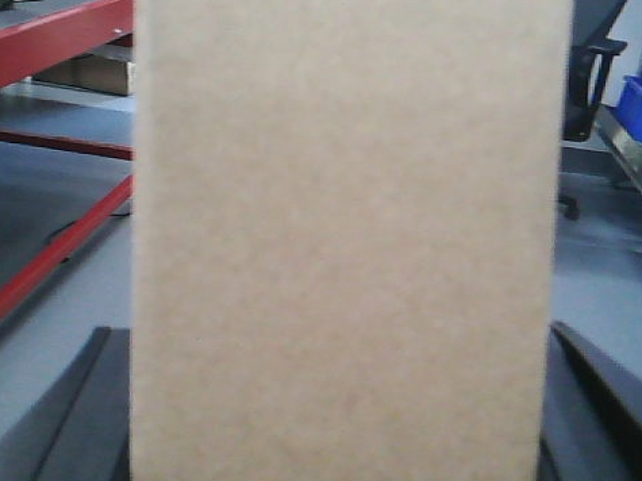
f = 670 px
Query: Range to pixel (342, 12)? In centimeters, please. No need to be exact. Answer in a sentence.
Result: The estimated depth of pixel (342, 12) from the camera is 7 centimeters.
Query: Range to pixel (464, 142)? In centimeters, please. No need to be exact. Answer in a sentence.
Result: The estimated depth of pixel (464, 142) from the camera is 7 centimeters.
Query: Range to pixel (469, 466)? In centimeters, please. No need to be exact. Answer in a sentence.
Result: The estimated depth of pixel (469, 466) from the camera is 8 centimeters.
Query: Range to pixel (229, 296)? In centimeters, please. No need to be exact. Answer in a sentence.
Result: The estimated depth of pixel (229, 296) from the camera is 8 centimeters.
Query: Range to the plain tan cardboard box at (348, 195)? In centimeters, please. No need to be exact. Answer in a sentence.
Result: The estimated depth of the plain tan cardboard box at (348, 195) from the camera is 7 centimeters.
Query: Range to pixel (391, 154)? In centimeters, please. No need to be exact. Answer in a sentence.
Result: The estimated depth of pixel (391, 154) from the camera is 7 centimeters.
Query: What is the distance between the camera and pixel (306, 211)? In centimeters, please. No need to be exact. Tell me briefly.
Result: The camera sees pixel (306, 211) at a depth of 7 centimeters.
